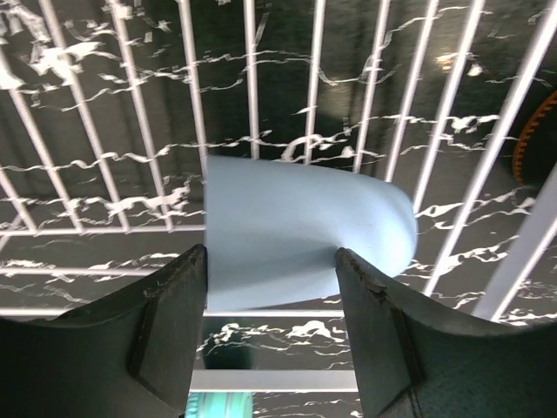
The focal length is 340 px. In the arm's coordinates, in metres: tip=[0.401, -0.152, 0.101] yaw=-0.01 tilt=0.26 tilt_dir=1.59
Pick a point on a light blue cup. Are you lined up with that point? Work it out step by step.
Light blue cup: pixel (279, 218)
Spot straight below the gripper: (275, 256)
Error right in the image ≈ 0.002 m
Error up in the image ≈ 0.015 m
Image right, in the arm's axes = (cos(yaw), sin(yaw)) = (cos(-0.01), sin(-0.01)) = (1.000, -0.010)
Image up, in the arm's axes = (-sin(yaw), cos(yaw)) = (0.010, 1.000)
Move = error right × image right + error up × image up = 0.002 × (1.000, -0.010) + 0.015 × (0.010, 1.000) = (0.002, 0.015) m
New position = tip + move = (0.401, -0.152) + (0.002, 0.015) = (0.403, -0.137) m
Length of the move = √(0.002² + 0.015²) = 0.015 m
Lined up (within 0.02 m)? 0.015 < 0.02, so yes
